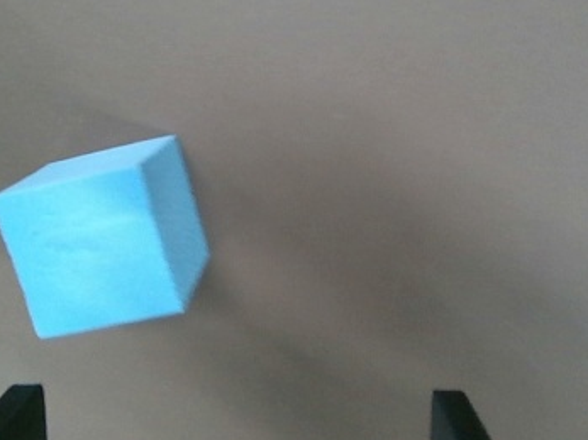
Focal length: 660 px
How much more must the gripper move forward for its fingers to be level with the block at (102,237) (cm)? Just the number.
8.4
In image terms, is the block at (102,237) left of the end effector? (yes/no)
yes
To aim at the block at (102,237), must I shift up or down in what my camera sees?
up
